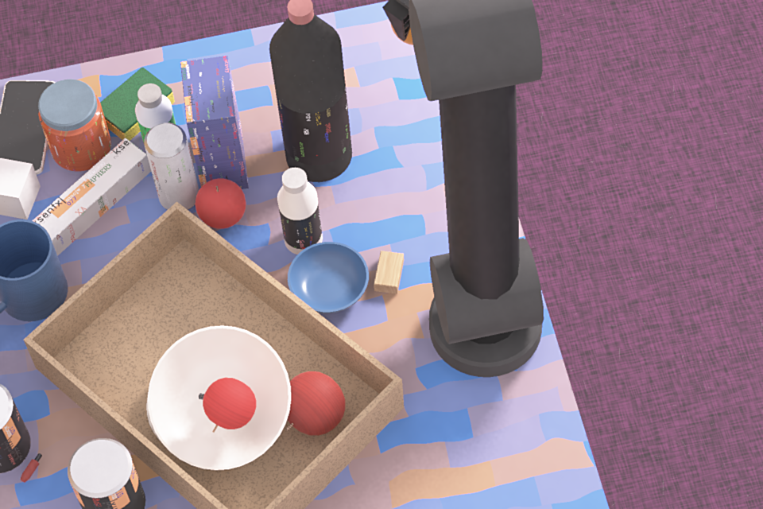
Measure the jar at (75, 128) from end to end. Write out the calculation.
Real size ≈ 12.3 cm
Endpoints: (59, 80), (89, 169)
Size in the image = √((89 - 59)² + (169 - 80)²) = 94 px
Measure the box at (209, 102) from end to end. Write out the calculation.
Real size ≈ 16.0 cm
Endpoints: (202, 59), (222, 178)
Size in the image = √((222 - 202)² + (178 - 59)²) = 121 px
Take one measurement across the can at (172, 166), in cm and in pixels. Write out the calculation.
Real size ≈ 5.2 cm
Endpoints: (152, 172), (192, 162)
Size in the image = √((192 - 152)² + (172 - 162)²) = 41 px
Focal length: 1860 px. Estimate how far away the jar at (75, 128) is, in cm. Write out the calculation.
Depth = focal length · real size / size in the image = 1860 · 12.3 / 94 = 243.4 cm
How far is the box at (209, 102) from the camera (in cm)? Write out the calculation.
Depth = focal length · real size / size in the image = 1860 · 16.0 / 121 = 246.0 cm
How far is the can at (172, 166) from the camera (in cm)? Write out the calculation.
Depth = focal length · real size / size in the image = 1860 · 5.2 / 41 = 235.9 cm
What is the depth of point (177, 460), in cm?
222.8
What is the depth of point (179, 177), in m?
2.343
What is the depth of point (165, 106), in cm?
239.1
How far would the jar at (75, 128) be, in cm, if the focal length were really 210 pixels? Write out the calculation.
Depth = focal length · real size / size in the image = 210 · 12.3 / 94 = 27.5 cm
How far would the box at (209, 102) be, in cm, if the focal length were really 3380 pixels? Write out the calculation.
Depth = focal length · real size / size in the image = 3380 · 16.0 / 121 = 446.9 cm
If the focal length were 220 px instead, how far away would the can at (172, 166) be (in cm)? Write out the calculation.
Depth = focal length · real size / size in the image = 220 · 5.2 / 41 = 27.9 cm
